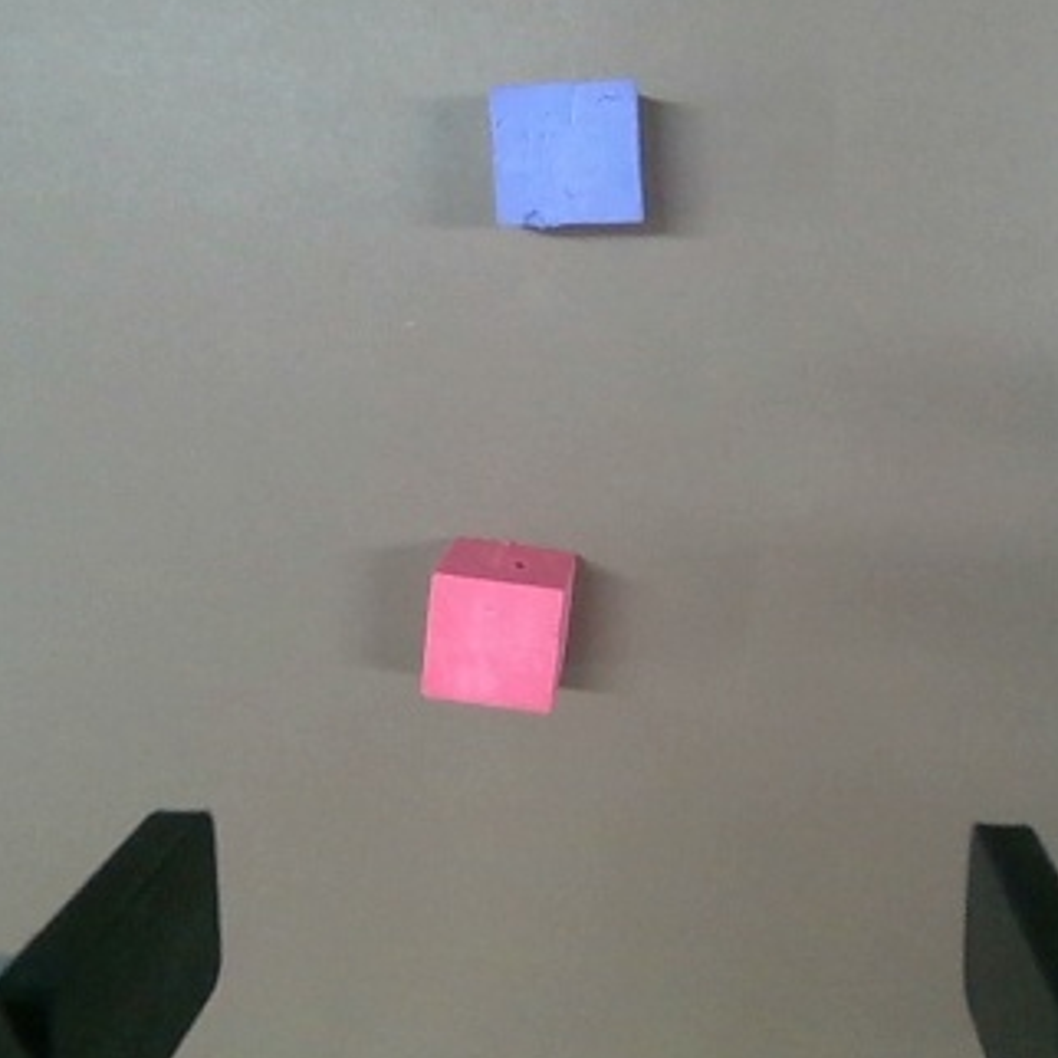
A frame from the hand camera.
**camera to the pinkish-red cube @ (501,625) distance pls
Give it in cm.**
Looks like 57.2 centimetres.

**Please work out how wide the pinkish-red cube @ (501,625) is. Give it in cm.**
Something like 6.6 centimetres.

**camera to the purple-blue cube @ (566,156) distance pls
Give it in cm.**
Estimated at 53.7 centimetres.

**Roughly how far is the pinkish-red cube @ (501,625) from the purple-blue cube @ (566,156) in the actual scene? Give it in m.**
Close to 0.209 metres.

